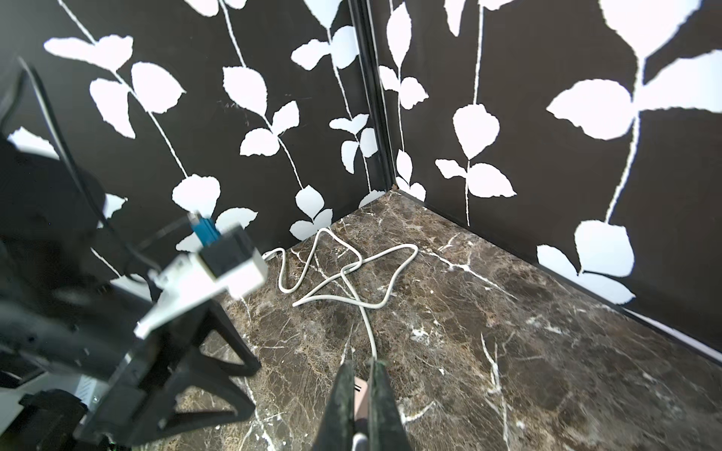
The camera is separated from point <528, 332> by 37.7 centimeters.
Along the camera's viewing axis, point <291, 127> is 61.9 centimeters out.
The Euclidean distance from point <369, 243> to point <527, 38> measures 43.8 centimeters.
Measured point to point, point <571, 335> and point <291, 127> are 65.3 centimeters apart.
In the depth comparison of point <369, 243> and point <159, 385>, the closer one is point <159, 385>.
The z-distance from the camera to point <571, 335> is 36.1 centimeters.
The camera's distance to point <618, 357> comes out to 32.8 centimeters.
